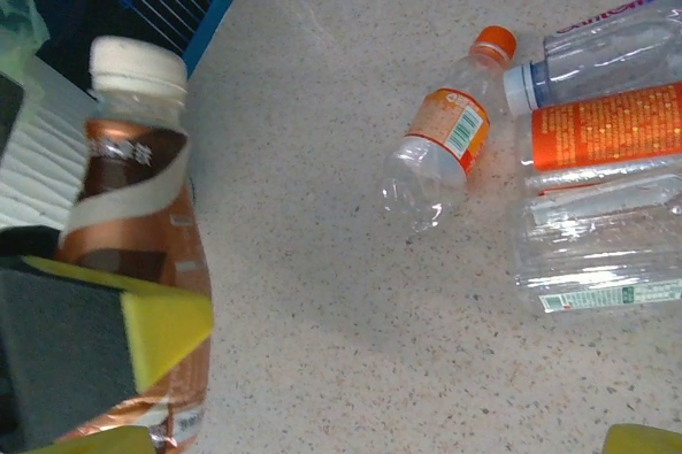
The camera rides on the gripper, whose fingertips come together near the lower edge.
Check whether the broad orange label at pixel x=615, y=121 sits less than 300 millimetres away from the jaw tips. -> yes
Tell me the up/down offset of the white cap at pixel x=138, y=67 relative to the end effector's line of sight in the wrist image. A rough figure will do. Spell it out. -> seventy millimetres up
how far forward must the claw go to be level with the white cap at pixel x=138, y=67
A rough figure will do. Spell it out. -> one hundred seven millimetres
side-to-side offset of the white cap at pixel x=138, y=67 from fingertips
A rough figure will do. Spell it out. -> eighty-four millimetres to the left
